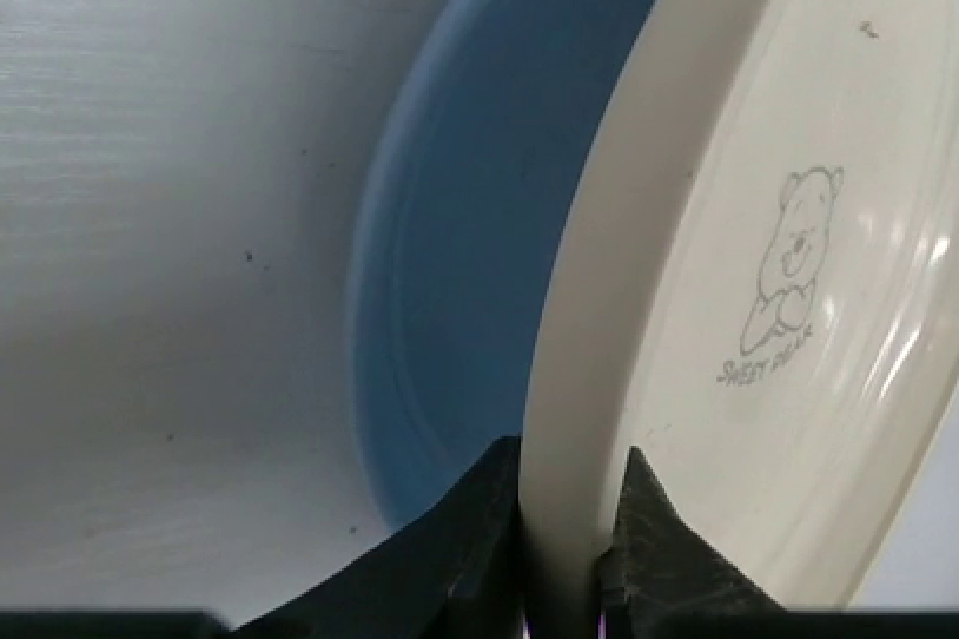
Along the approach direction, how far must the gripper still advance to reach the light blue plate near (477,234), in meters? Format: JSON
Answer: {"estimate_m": 0.057}
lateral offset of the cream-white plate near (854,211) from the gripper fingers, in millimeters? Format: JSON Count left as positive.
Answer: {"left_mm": -62}
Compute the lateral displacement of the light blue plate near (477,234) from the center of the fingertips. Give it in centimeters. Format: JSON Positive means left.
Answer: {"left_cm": 2.0}
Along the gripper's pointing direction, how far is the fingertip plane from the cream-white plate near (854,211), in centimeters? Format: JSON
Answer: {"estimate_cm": 7.6}
